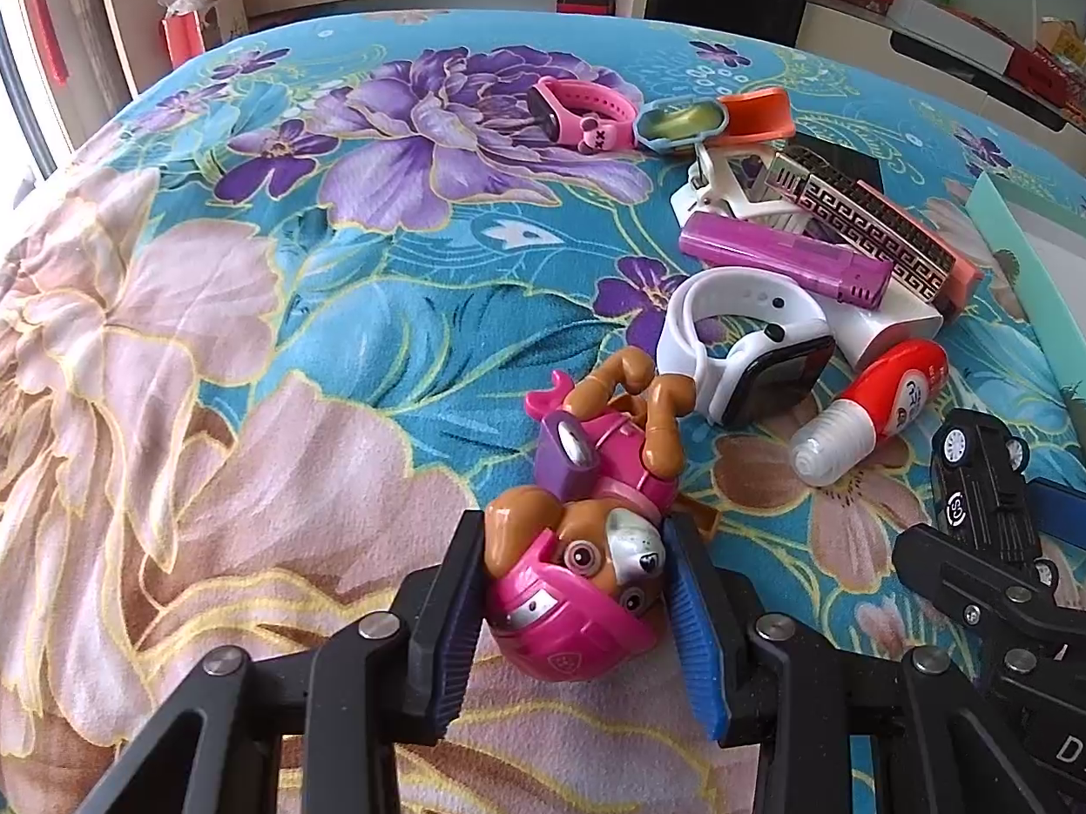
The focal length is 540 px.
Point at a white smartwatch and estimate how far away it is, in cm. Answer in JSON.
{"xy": [776, 362], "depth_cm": 13.4}
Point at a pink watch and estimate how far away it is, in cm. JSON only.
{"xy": [587, 131], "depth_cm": 23.2}
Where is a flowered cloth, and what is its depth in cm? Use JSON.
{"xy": [234, 393], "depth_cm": 14.5}
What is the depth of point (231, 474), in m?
0.130
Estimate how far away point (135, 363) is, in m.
0.147
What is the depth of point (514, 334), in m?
0.166
